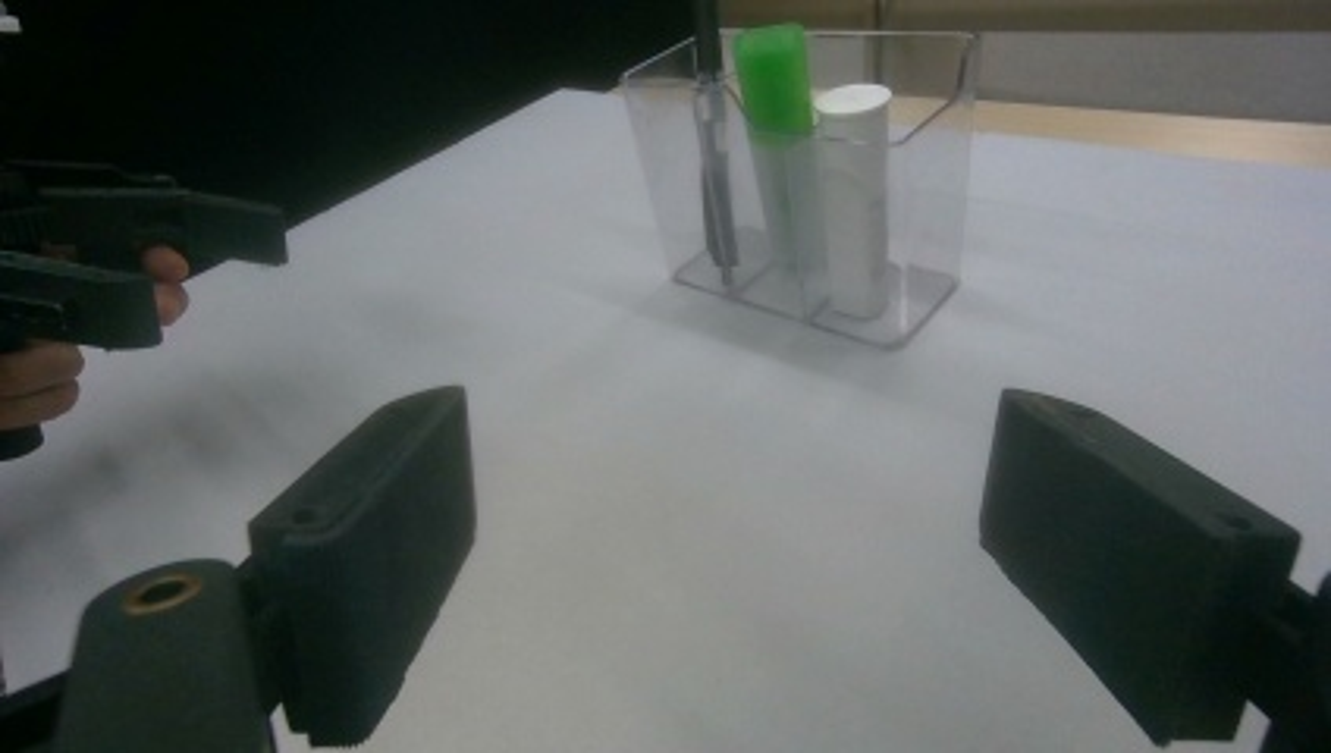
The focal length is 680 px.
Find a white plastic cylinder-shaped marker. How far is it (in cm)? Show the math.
Position in the image: (852, 105)
Edges: (852, 86), (852, 315)
Size in pixels = 315 - 86 = 229 px
Actual size ≈ 8.4 cm
Distance from the camera = focal length × actual size / size in pixels = 680 × 8.4 / 229 = 24.9 cm
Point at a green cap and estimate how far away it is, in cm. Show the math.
Position in the image: (770, 45)
Edges: (741, 85), (806, 77)
Size in pixels = √((806 - 741)² + (85 - 77)²) = 65 px
Actual size ≈ 2.2 cm
Distance from the camera = focal length × actual size / size in pixels = 680 × 2.2 / 65 = 23.0 cm
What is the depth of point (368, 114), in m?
0.703
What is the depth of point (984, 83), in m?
2.132
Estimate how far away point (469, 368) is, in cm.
32.3
